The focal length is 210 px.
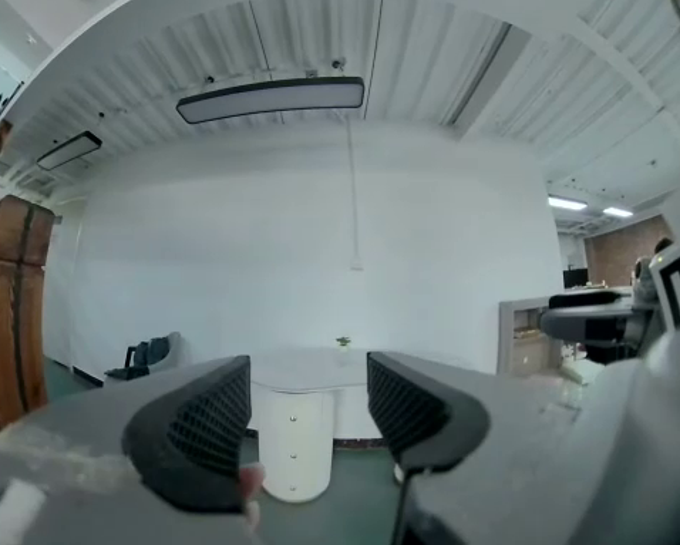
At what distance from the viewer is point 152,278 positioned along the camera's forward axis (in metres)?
1.328

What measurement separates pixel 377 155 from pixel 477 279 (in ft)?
3.904

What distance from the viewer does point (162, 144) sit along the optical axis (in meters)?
1.440

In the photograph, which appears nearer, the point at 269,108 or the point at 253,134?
the point at 269,108

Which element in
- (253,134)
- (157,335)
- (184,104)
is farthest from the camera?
(253,134)

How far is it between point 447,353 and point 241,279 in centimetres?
151.7

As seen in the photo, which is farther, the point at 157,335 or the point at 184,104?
the point at 157,335

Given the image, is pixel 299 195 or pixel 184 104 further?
pixel 299 195

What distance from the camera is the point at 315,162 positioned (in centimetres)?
149.5

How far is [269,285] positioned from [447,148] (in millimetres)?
1808

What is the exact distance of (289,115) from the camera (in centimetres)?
145.1

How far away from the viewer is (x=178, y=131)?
1374mm

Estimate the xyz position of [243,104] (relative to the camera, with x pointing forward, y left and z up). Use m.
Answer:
(0.922, 0.526, 0.968)

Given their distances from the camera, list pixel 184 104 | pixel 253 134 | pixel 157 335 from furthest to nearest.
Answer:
pixel 253 134 → pixel 157 335 → pixel 184 104

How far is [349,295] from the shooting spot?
1.422 m

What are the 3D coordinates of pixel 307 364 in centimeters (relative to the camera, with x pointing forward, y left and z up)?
(126.0, 18.2, -56.8)

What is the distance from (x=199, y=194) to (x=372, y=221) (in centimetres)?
138.4

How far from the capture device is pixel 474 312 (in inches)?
57.60

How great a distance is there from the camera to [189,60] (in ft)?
2.465

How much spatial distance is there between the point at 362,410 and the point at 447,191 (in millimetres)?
1661

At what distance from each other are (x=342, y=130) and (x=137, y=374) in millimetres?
2239

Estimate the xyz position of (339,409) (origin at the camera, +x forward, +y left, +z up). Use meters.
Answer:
(1.283, -0.018, -0.876)

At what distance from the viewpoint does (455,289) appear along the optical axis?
146.9 centimetres
